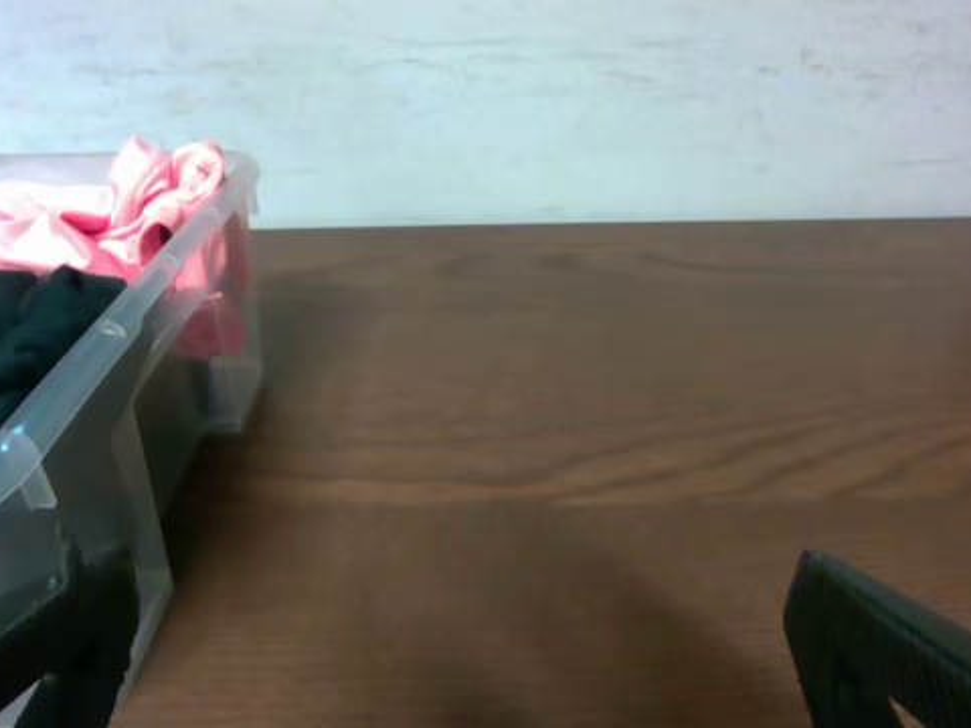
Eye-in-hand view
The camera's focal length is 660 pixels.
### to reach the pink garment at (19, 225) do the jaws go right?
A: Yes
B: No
B: No

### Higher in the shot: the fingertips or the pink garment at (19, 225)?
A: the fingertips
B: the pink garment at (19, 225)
B: the pink garment at (19, 225)

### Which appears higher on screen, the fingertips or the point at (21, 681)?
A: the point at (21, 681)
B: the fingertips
B: the fingertips

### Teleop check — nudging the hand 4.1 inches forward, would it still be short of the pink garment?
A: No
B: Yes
B: Yes

